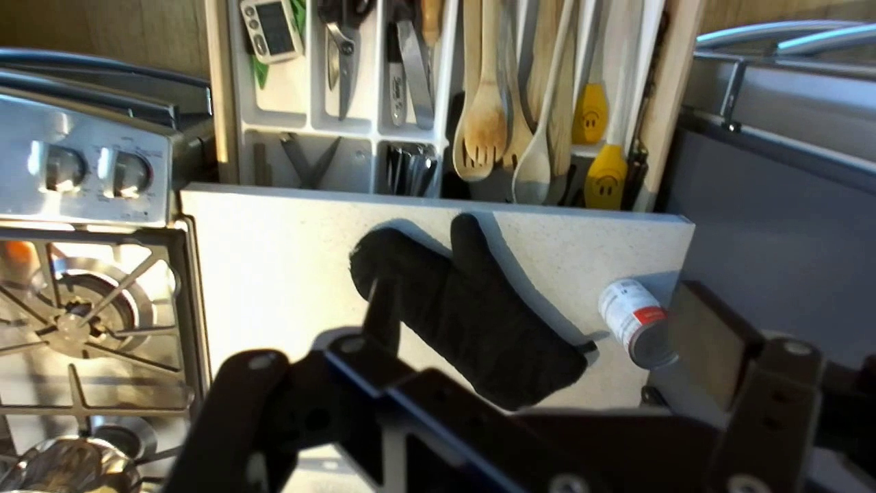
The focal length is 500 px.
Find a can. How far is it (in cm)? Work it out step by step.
Pixel: (633, 322)
Endpoints: (610, 283), (668, 362)
Size in the image = √((668 − 610)² + (362 − 283)²) = 98 px
Actual size ≈ 12.8 cm
Depth = focal length × actual size / size in the image = 500 × 12.8 / 98 = 65.3 cm
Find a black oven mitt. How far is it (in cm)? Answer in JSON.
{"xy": [472, 322], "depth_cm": 66.4}
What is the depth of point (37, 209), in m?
0.571
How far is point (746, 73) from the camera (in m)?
0.653
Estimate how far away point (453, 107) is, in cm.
73.1
